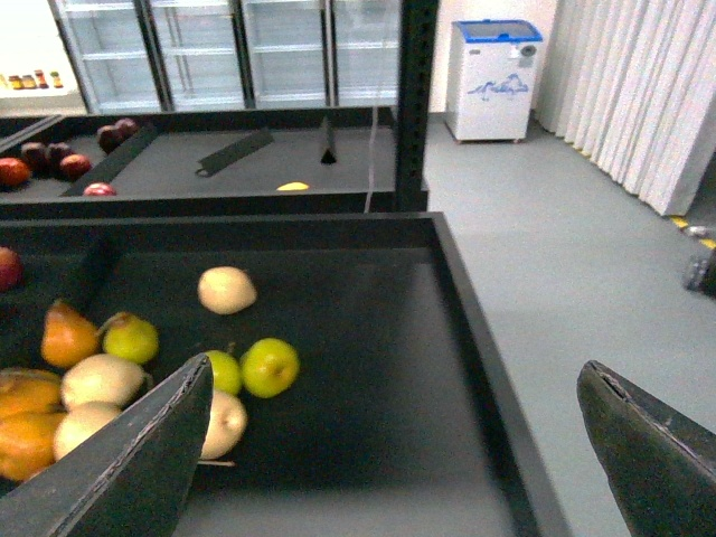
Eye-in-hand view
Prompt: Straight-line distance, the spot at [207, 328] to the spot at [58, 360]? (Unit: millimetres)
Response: 207 mm

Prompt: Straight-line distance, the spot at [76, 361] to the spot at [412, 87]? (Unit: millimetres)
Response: 695 mm

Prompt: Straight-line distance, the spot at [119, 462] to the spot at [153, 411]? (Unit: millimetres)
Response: 11 mm

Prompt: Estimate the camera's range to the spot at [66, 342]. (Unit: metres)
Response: 0.624 m

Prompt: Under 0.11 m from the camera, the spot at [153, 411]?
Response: yes

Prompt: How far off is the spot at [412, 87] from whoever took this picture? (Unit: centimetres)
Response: 79.1 cm

